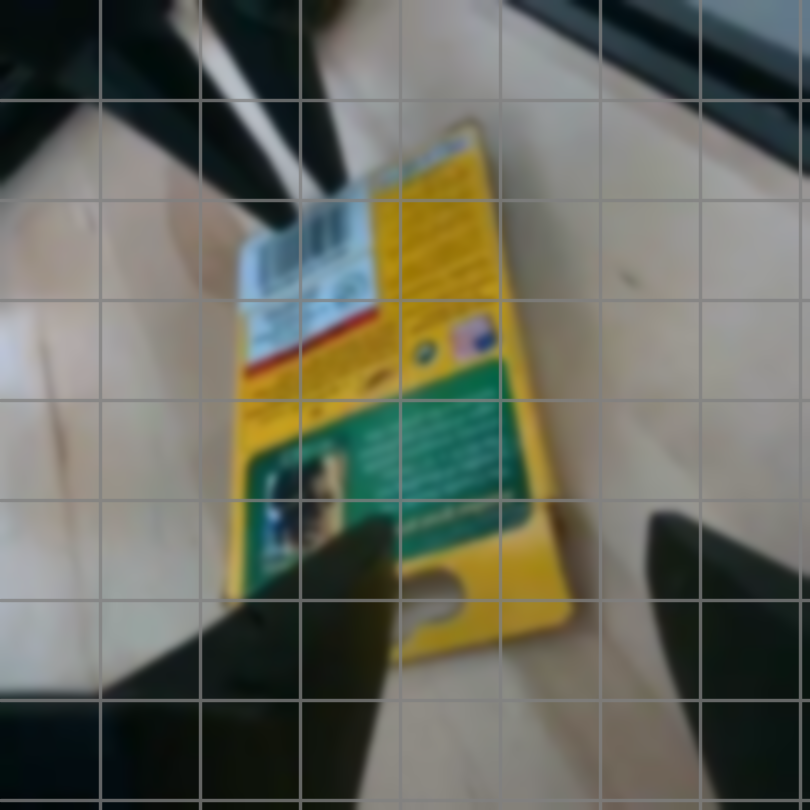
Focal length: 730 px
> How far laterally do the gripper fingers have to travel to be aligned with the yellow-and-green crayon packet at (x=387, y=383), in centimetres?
2.5 centimetres to the left
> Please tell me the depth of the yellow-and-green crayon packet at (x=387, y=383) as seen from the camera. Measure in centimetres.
15.3 centimetres
